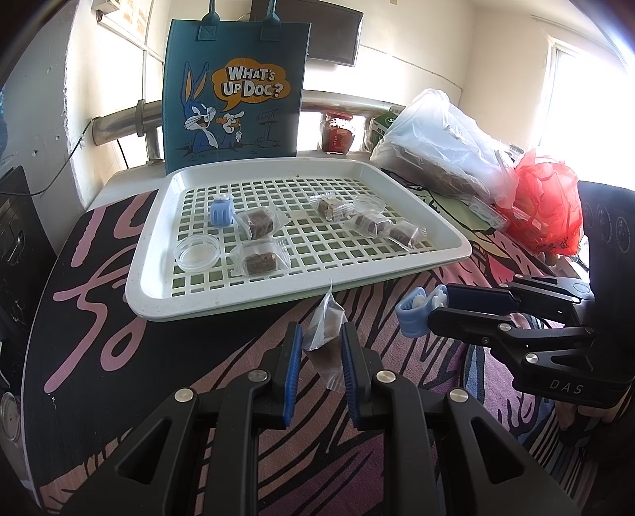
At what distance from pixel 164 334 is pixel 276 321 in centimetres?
8.4

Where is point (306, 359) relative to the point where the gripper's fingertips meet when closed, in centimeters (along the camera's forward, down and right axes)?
(2.2, 2.6, -0.8)

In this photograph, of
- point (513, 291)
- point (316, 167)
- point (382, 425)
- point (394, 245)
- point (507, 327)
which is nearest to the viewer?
point (382, 425)

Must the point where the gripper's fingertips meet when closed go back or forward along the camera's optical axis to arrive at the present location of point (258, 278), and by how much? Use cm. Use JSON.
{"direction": "forward", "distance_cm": 5.5}

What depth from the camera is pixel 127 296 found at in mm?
122

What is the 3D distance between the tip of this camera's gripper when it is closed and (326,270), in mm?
45

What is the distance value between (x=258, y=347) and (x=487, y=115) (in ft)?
8.63

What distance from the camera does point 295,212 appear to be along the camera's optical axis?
0.27 metres

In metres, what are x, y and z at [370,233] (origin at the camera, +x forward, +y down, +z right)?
(0.236, -0.033, 0.051)

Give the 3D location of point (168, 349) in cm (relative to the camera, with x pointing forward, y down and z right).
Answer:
(13.7, 5.7, -10.4)

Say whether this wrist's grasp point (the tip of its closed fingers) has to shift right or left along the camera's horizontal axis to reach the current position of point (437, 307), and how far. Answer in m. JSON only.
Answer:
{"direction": "right", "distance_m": 0.072}

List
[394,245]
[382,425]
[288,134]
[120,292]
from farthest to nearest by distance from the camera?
[288,134] → [394,245] → [120,292] → [382,425]

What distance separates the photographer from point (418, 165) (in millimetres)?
411

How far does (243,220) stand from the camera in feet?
0.69

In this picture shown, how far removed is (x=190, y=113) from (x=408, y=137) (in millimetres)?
431

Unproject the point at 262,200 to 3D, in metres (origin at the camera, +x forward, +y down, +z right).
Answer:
(0.283, -0.080, -0.068)

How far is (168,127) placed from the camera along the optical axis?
303 millimetres

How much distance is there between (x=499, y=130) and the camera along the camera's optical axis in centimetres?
152.4

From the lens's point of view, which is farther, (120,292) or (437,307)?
(120,292)

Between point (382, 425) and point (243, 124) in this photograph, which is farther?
point (243, 124)

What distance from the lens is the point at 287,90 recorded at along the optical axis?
35.6cm

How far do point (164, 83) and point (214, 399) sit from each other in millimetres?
435

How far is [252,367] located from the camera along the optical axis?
0.14 meters

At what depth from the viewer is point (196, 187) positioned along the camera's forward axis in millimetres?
293

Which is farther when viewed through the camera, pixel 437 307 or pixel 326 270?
pixel 326 270

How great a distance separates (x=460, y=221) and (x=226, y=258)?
1.139ft
